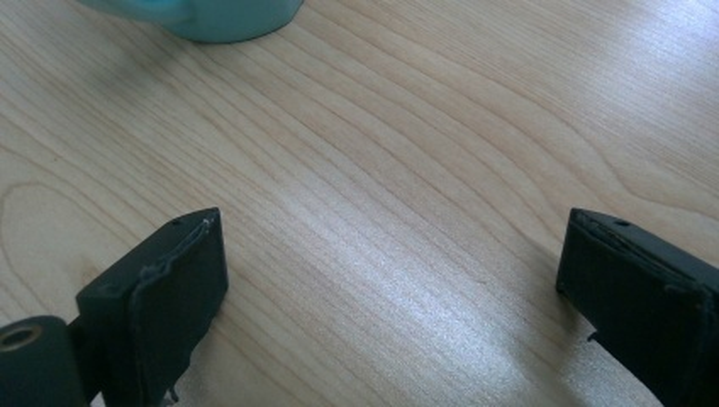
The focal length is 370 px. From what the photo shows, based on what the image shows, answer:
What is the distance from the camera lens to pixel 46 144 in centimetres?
12.2

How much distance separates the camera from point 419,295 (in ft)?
0.32

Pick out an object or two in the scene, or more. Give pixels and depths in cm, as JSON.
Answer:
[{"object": "cup", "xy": [211, 17], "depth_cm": 13.3}]

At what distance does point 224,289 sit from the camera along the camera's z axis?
9.3 cm

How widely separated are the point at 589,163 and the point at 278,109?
4.08 inches

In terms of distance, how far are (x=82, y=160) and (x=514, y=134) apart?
0.466 feet

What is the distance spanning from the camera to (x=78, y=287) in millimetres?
99

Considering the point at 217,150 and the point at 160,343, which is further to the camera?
the point at 217,150

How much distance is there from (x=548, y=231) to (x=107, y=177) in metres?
0.14

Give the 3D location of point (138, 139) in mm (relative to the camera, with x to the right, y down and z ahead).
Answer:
(-74, -21, 123)

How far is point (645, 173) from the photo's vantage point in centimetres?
11.5

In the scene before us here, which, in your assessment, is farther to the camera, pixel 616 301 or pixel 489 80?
pixel 489 80

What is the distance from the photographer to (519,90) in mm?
131

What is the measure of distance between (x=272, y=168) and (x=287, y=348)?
54 mm

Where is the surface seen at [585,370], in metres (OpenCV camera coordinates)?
(0.056, 0.041, 0.090)

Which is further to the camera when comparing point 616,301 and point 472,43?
point 472,43

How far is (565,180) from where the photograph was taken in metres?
0.11

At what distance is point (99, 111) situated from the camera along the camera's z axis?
12.8 cm
